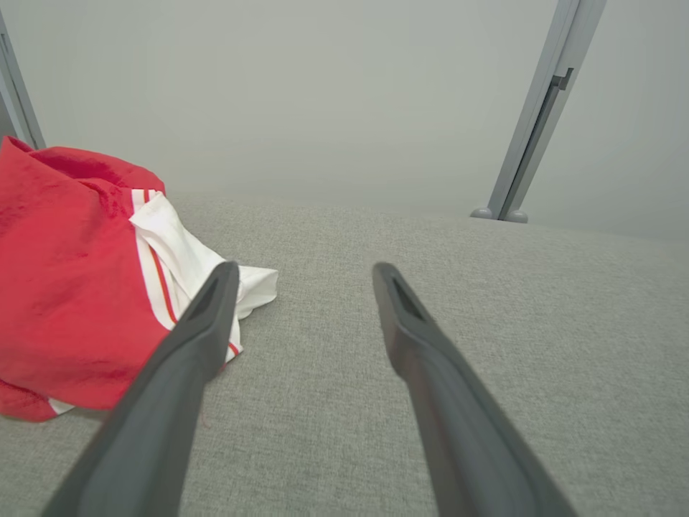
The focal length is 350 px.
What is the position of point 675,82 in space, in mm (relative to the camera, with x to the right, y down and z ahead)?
(521, -278, 557)

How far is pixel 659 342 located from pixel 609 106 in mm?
489

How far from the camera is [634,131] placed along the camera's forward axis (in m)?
0.607

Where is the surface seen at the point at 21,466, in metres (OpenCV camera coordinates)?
(-0.169, 0.110, 0.165)

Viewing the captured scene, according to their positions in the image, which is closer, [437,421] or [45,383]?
[437,421]

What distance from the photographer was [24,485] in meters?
0.159

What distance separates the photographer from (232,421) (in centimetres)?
19.5

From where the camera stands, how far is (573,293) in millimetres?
309

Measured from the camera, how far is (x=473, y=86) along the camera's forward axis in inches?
22.94

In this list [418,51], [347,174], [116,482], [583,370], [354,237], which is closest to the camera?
[116,482]

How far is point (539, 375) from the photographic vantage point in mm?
236

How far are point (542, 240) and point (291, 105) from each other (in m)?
0.466

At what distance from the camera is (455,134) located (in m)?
0.630

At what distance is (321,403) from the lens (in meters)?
0.208

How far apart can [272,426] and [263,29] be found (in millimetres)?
602

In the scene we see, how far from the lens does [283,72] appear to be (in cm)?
59.2

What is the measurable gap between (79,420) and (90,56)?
703mm

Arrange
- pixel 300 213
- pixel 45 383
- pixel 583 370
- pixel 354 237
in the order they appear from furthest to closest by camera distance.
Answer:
pixel 300 213, pixel 354 237, pixel 583 370, pixel 45 383

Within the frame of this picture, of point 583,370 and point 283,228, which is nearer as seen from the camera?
point 583,370

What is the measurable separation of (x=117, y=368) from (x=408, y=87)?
0.586m

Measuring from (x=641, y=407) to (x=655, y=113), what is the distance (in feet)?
1.937

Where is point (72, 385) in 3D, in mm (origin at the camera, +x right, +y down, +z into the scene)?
(-143, 68, 172)
